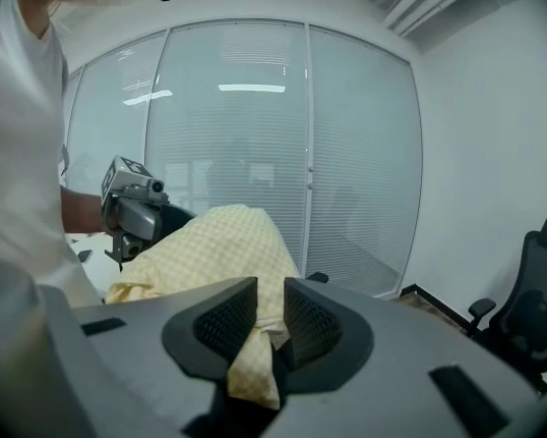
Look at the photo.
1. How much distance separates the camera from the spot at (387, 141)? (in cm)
91.6
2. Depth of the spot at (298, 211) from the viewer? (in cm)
97.7
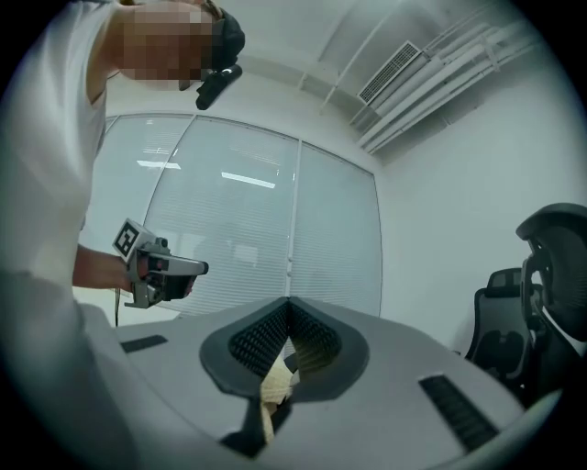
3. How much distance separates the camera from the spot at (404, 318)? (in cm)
103.3
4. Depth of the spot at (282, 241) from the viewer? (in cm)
103.5
